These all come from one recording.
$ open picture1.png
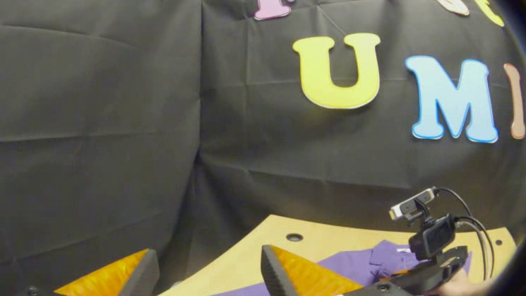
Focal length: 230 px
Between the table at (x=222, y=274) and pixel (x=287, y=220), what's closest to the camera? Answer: the table at (x=222, y=274)
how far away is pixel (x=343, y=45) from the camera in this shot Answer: approximately 81.5 centimeters
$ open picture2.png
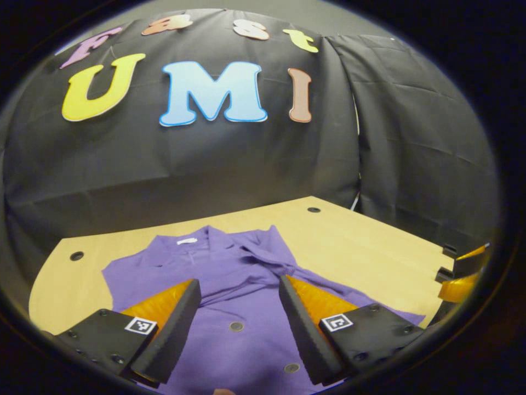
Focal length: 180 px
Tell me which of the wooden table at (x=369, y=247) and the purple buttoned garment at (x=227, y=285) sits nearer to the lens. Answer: the purple buttoned garment
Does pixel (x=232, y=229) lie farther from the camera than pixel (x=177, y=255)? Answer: yes
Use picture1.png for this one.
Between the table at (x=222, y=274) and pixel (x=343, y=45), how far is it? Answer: approximately 99.8 centimeters
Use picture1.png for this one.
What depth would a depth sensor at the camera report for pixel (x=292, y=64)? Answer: approximately 92.7 centimeters
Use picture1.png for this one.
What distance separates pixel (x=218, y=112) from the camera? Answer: approximately 109.3 centimeters
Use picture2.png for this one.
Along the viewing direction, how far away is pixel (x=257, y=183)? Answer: approximately 73.1 centimeters
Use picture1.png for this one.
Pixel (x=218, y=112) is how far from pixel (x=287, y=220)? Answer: approximately 66.1 centimeters
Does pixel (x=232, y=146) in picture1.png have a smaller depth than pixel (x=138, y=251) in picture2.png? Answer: no
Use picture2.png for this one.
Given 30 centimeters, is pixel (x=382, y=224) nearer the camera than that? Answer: no
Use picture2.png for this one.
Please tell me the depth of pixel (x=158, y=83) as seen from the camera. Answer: approximately 41.6 centimeters
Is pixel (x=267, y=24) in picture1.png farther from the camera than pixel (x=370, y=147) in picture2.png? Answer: yes
